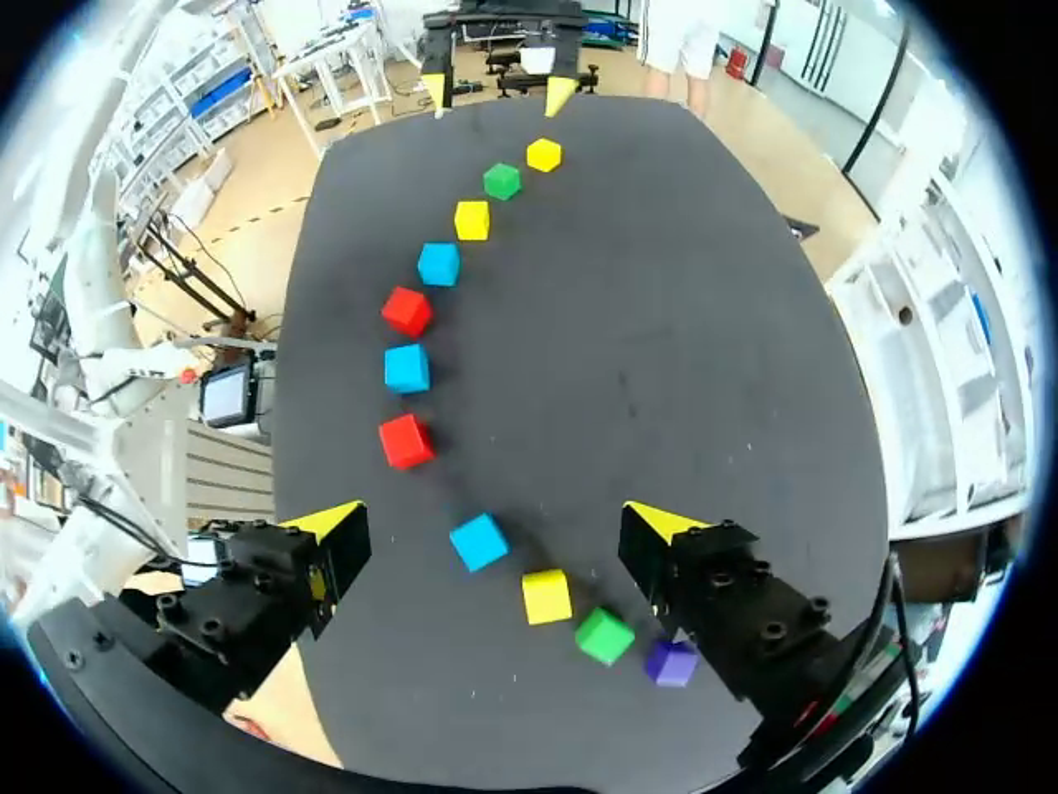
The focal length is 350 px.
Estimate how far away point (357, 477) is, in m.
0.268
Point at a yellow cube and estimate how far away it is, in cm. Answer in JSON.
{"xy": [546, 591], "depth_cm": 20.5}
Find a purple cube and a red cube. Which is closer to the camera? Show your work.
Purple cube: at (673, 660), depth ≈ 17.7 cm
Red cube: at (405, 310), depth ≈ 28.5 cm
Comparison: 17.7 < 28.5
Closer to the camera: purple cube
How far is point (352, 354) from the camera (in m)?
0.308
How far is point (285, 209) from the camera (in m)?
1.530
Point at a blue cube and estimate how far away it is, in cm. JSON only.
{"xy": [480, 541], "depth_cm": 22.0}
